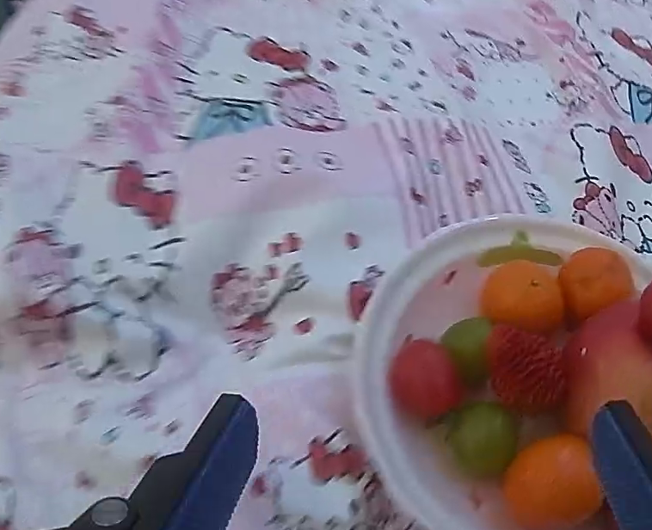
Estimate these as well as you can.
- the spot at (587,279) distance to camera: 247 mm
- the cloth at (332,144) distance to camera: 304 mm
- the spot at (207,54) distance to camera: 364 mm
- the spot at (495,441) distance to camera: 205 mm
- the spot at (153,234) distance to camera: 270 mm
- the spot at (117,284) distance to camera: 255 mm
